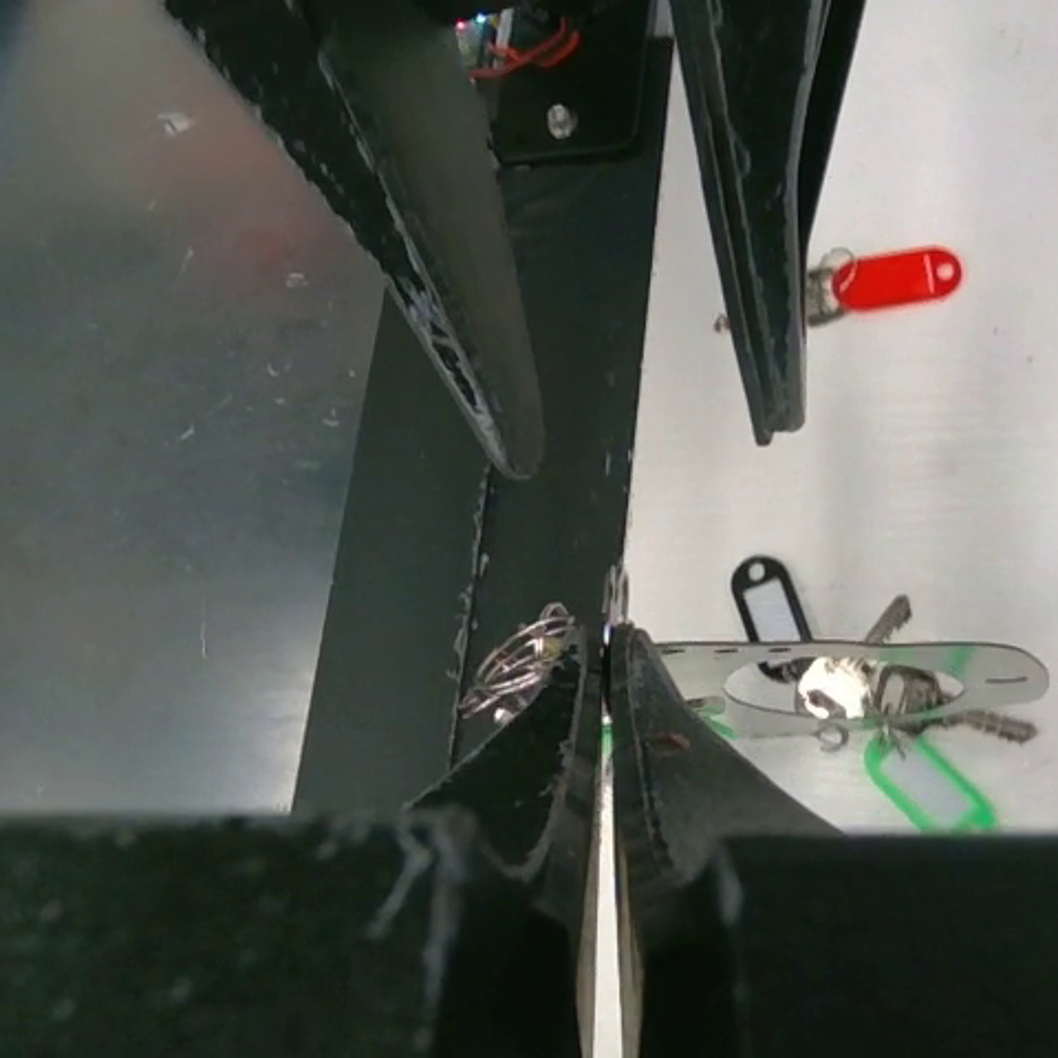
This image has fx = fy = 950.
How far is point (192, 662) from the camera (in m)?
0.414
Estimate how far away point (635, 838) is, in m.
0.074
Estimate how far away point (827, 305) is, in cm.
37.1
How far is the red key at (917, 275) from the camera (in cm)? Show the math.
Physical size ≈ 4.9 cm
Edges: (834, 288), (963, 269)
Size in the image = sqrt((963 - 834)^2 + (288 - 269)^2) = 130 px
Distance from the camera = focal length * physical size / size in the image = 950 * 4.9 / 130 = 35.8 cm
